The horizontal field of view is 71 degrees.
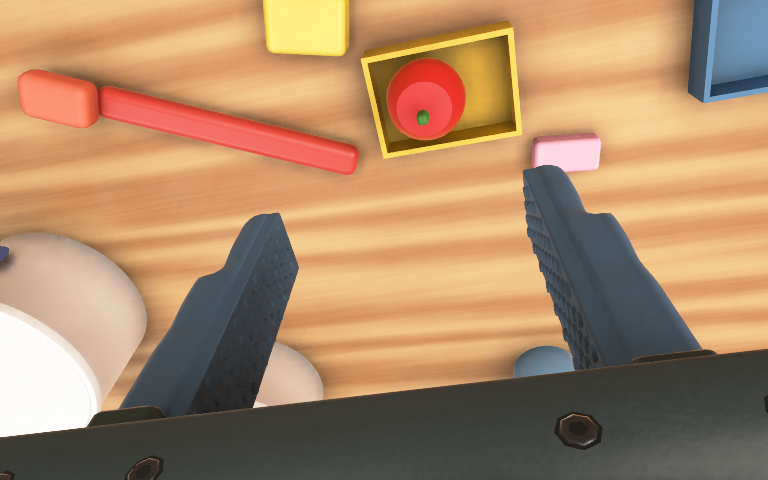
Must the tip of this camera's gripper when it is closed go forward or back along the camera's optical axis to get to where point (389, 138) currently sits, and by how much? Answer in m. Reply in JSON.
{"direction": "forward", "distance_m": 0.296}

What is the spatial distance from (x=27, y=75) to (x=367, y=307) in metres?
0.352

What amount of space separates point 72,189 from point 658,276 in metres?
0.557

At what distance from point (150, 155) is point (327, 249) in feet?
0.589

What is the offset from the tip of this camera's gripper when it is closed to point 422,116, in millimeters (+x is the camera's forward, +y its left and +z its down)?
(209, -20, -78)

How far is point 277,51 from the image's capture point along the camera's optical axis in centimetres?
39.5

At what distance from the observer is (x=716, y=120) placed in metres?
0.425

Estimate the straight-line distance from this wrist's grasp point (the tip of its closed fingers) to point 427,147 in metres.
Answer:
0.282

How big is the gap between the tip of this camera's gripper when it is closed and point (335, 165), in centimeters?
30.6

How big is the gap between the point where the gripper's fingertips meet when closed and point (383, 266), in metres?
0.370

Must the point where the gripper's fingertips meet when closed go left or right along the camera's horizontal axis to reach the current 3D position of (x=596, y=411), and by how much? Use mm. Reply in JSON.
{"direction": "right", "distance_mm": 17}

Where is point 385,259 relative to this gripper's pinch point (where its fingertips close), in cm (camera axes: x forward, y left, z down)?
(36.5, 0.4, 2.4)

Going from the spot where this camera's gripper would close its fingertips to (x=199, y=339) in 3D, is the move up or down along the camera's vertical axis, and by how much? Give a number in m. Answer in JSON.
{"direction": "down", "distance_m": 0.025}

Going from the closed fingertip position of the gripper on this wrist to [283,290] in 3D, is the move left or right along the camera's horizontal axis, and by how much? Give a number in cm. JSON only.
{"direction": "left", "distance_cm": 3.3}

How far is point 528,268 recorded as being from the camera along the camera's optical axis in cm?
51.1

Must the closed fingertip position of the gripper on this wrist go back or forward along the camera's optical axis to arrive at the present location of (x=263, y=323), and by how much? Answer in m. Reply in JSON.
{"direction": "back", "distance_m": 0.024}

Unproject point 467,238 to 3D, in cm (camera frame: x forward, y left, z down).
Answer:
(49.8, -7.8, -0.1)

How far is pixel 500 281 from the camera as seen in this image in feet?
1.709

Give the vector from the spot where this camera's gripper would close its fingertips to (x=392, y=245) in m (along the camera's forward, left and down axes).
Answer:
(0.356, -0.003, 0.010)

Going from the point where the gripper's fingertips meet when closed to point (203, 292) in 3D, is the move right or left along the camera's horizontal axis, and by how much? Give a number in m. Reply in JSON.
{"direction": "left", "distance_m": 0.047}
